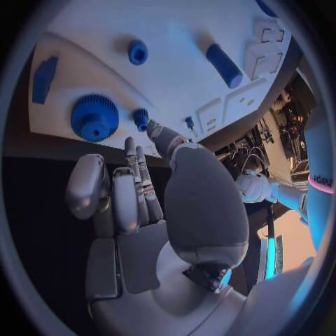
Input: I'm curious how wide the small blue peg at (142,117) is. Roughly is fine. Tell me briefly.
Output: I'd put it at 0.02 m.
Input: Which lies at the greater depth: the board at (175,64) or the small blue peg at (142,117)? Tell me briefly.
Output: I'd go with the small blue peg.
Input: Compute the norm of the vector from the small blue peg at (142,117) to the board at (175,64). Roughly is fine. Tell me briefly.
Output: It comes to 0.07 m.
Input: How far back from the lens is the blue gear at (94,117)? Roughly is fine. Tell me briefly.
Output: That's 0.08 m.
